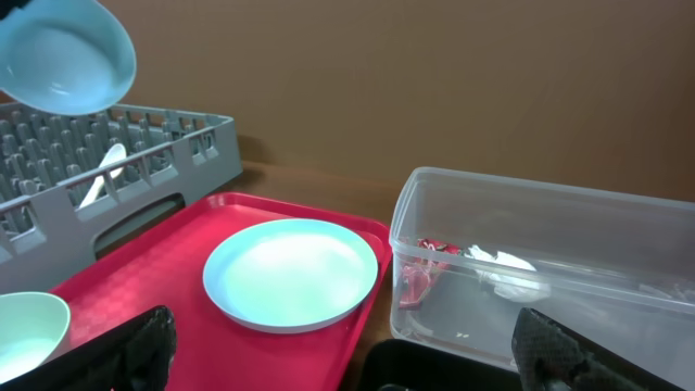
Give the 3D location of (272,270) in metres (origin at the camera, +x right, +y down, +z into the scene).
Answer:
(-0.081, 0.086, 0.396)

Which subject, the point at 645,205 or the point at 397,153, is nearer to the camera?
the point at 645,205

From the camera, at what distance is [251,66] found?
0.634 m

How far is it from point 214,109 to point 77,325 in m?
0.475

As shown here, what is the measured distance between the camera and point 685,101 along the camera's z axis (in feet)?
1.499

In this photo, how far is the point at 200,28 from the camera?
2.084ft

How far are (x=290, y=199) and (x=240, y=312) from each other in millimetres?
254

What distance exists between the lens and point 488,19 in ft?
1.610

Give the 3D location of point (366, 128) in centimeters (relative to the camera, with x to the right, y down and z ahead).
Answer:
(3.9, -11.4, 61.3)

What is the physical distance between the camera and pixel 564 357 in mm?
74

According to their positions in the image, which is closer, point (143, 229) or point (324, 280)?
point (324, 280)

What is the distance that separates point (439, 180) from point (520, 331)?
1.078 ft

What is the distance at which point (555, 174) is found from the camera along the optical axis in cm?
54.4

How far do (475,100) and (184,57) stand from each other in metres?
0.538

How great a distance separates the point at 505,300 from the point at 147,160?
17.55 inches

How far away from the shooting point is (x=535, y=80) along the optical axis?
1.649 ft

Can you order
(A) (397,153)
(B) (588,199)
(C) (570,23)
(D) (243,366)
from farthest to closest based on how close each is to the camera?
(A) (397,153), (C) (570,23), (B) (588,199), (D) (243,366)

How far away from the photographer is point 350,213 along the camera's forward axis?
529 millimetres

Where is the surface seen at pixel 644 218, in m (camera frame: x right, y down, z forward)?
(0.315, 0.026, 0.365)

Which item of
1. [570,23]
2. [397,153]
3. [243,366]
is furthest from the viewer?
[397,153]

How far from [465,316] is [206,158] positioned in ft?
1.487

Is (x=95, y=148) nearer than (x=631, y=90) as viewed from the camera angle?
No

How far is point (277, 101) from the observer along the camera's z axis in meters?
0.645
